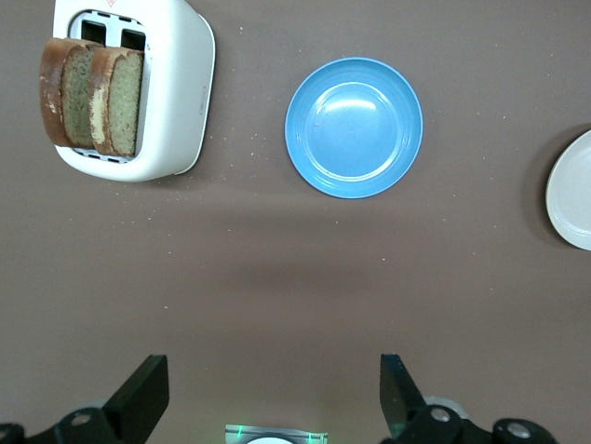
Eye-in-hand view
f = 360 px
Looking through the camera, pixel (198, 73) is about 45.9 centimeters away.
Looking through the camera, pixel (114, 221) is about 58.7 centimeters away.
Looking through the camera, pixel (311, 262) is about 59.6 centimeters away.
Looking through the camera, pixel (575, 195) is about 54.5 centimeters away.
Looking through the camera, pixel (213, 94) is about 53.7 centimeters away.
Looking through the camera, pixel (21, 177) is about 57.4 centimeters away.
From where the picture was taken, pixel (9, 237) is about 59.8 centimeters away.
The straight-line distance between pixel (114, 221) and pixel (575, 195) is 72.8 centimeters.
